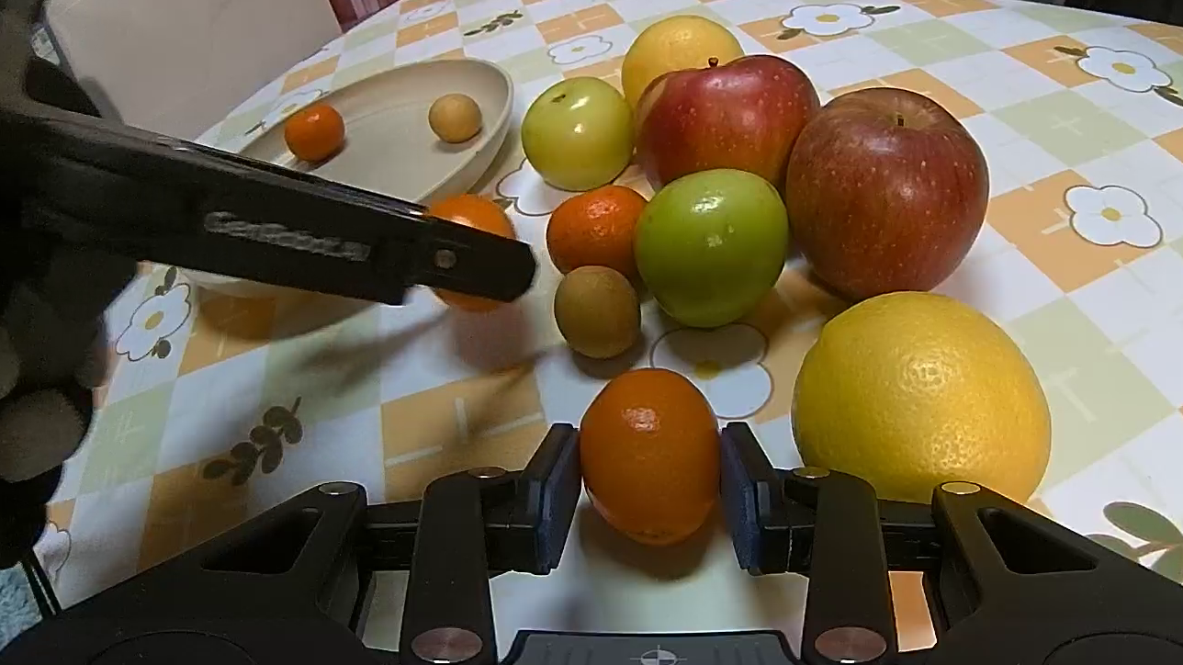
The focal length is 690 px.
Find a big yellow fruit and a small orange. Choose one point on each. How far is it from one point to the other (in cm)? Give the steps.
Big yellow fruit: at (921, 396), depth ≈ 12.5 cm
Small orange: at (650, 451), depth ≈ 13.0 cm
Difference across the image ≈ 5.4 cm
Depth difference = 13.0 - 12.5 = 0.5 cm
Distance = sqrt(difference across the image^2 + depth difference^2) = sqrt(5.4^2 + 0.5^2) = 5.4 cm
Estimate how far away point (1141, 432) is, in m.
0.15
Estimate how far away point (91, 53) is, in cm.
94.6
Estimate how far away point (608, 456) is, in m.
0.13
